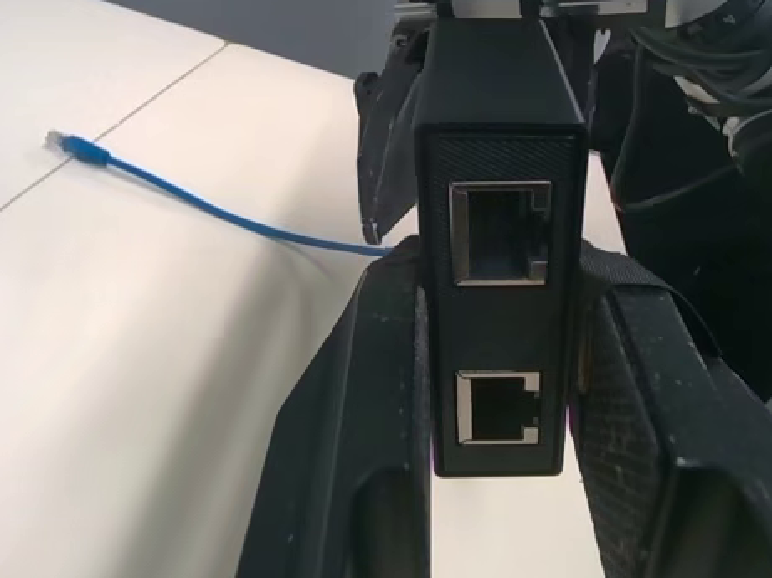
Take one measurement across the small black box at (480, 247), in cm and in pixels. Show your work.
Actual size ≈ 1.9 cm
Edge pixels: (422, 247), (578, 247)
Size in pixels = 578 - 422 = 156 px
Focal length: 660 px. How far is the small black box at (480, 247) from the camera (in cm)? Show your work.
Depth = focal length * actual size / size in pixels = 660 * 1.9 / 156 = 8.0 cm
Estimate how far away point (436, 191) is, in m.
0.080
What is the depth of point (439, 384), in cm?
8.9
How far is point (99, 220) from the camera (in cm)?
36.5
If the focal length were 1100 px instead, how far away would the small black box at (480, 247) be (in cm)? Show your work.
Depth = focal length * actual size / size in pixels = 1100 * 1.9 / 156 = 13.4 cm
